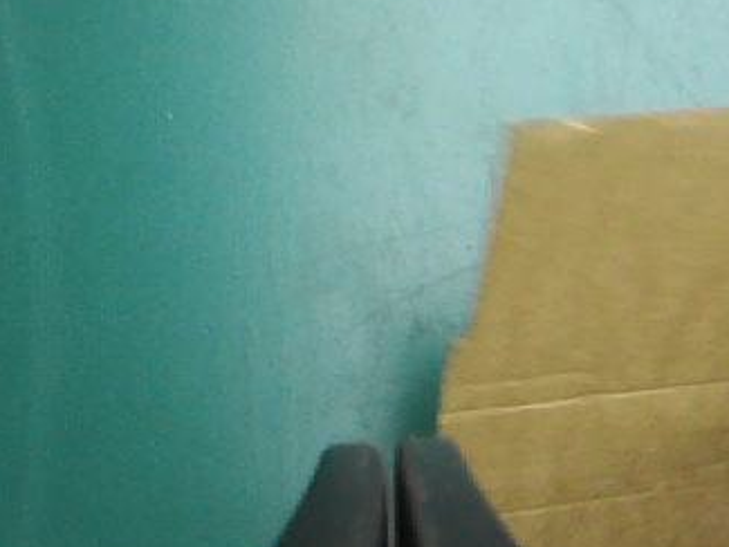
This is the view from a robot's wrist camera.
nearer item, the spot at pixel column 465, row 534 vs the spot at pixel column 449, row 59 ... The spot at pixel column 465, row 534.
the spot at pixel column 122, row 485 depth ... 13.8 inches.
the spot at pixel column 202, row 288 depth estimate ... 14.4 inches.
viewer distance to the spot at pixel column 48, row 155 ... 14.6 inches.
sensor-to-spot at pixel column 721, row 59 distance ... 15.4 inches.
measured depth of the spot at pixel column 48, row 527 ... 13.7 inches.
